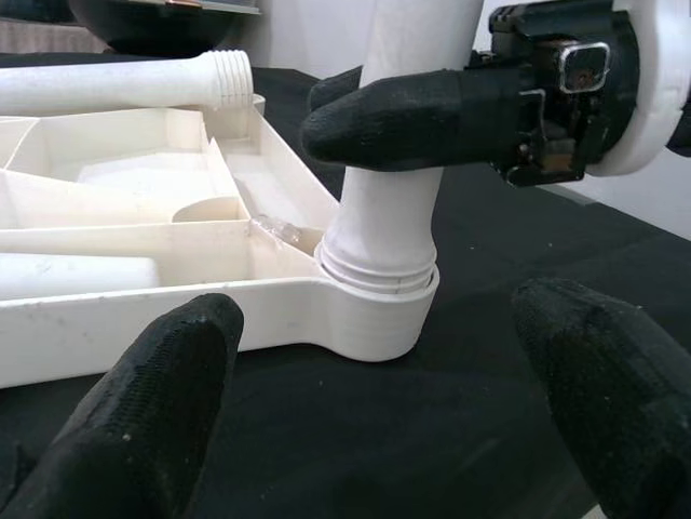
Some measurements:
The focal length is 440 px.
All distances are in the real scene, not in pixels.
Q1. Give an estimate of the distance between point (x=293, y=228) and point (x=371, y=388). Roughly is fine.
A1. ~8 centimeters

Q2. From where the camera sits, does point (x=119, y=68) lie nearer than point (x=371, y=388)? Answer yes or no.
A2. no

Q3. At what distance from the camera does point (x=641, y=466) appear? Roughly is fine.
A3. ~6 centimeters

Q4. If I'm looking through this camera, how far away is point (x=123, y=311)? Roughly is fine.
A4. ~17 centimeters

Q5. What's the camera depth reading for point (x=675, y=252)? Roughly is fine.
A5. ~38 centimeters

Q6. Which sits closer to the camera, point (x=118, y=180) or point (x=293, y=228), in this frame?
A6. point (x=293, y=228)

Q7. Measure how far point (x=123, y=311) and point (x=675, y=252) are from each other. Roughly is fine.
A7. ~42 centimeters

